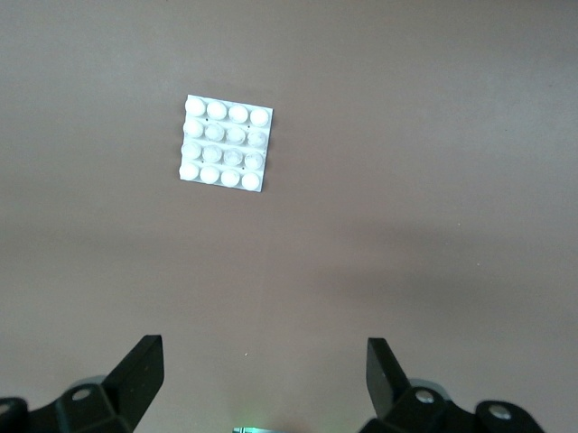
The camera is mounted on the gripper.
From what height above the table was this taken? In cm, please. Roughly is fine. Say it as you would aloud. fifty-five centimetres
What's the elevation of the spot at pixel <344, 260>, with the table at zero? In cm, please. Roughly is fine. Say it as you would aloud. zero centimetres
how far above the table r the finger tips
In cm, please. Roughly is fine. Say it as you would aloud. forty centimetres
